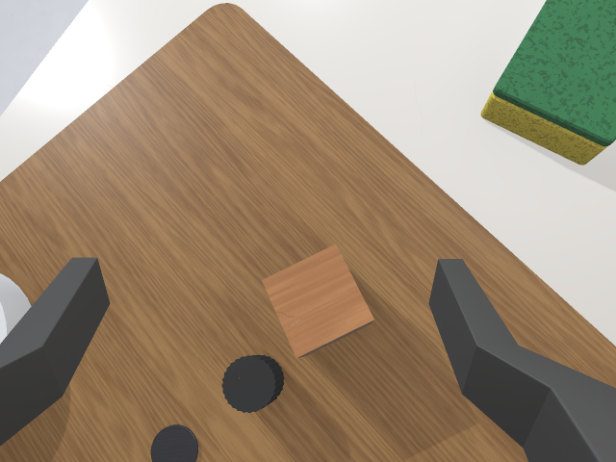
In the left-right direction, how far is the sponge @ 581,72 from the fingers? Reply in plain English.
About 0.154 m right.
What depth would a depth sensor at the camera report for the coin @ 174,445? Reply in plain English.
Its depth is about 0.237 m.
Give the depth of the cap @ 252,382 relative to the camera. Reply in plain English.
Close to 0.216 m.
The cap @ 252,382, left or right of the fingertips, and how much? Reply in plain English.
My estimate is 0.016 m left.
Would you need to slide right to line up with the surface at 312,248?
Yes
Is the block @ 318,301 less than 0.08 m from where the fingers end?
No
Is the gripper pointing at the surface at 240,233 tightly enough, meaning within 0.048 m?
No
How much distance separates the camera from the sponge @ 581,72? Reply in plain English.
0.235 m, roughly.
